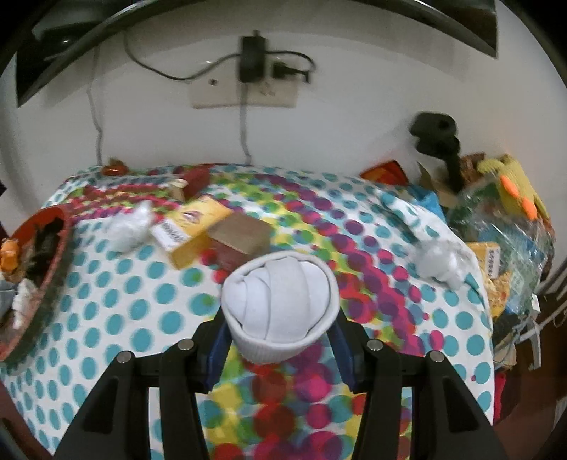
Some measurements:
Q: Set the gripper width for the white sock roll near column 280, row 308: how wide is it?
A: About 5.4 centimetres.
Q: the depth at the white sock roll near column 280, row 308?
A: About 8.9 centimetres.
